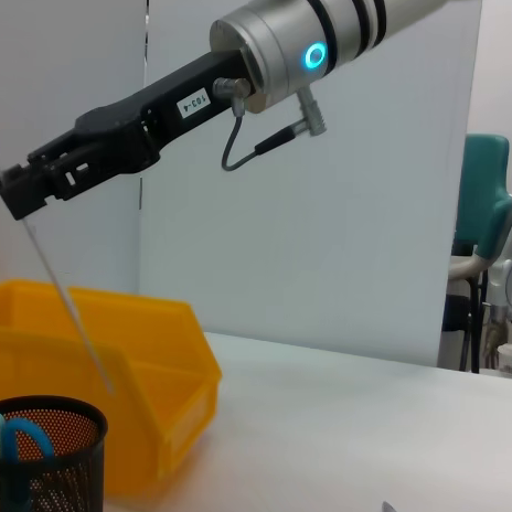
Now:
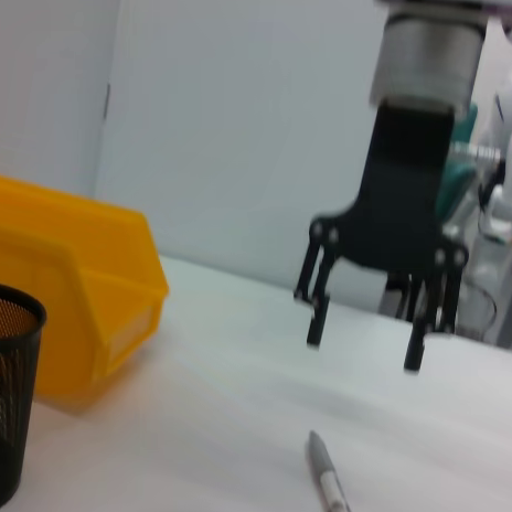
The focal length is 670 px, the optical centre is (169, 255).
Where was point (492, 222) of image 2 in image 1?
out of view
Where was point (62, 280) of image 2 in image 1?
[117, 382]
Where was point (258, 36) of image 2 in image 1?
[276, 115]
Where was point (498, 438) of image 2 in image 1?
out of view
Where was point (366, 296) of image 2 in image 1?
[423, 351]
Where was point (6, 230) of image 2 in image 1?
[59, 340]
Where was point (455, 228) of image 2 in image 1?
[507, 261]
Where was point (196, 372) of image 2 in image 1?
[260, 454]
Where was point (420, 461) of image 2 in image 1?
out of view
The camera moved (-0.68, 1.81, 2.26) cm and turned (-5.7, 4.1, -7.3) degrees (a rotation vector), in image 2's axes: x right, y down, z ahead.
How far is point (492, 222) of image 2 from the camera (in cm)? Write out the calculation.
Match in image 1: out of view, so can't triangulate
Estimated depth ~ 176.0 cm
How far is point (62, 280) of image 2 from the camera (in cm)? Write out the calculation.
Match in image 1: (117, 382)
Lens distortion: small
With the camera's turn undone = (117, 382) rotated by (5.7, -4.1, 7.3) degrees = (58, 304)
Parallax in y = 304 - 280 = 24 px
Pixels from centre = 304 - 255 = 49 px
Depth = (focal length * move down - pixels from centre * move ahead) / parallax = (670 * 1.81 - 49 * 2.26) / 24 = (1212.7 - 110.74) / 24 = 1101.96 / 24 = 45.9 cm
